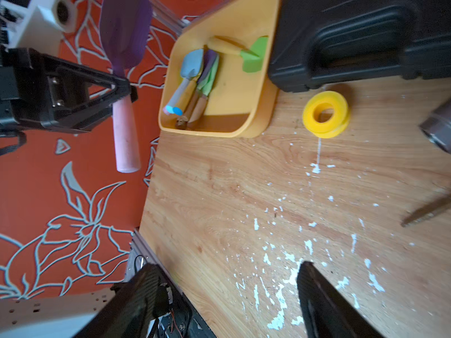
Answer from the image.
Distance from the claw tips to the purple shovel at 125,48 is estimated at 0.271 m.
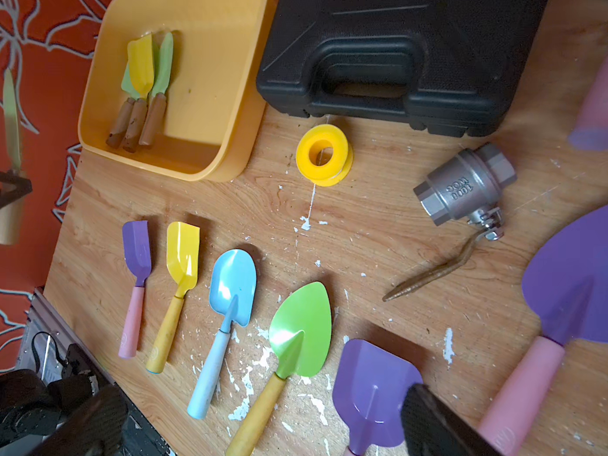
Distance from the claw tips to the purple blade at 375,377 is estimated at 0.226 m.
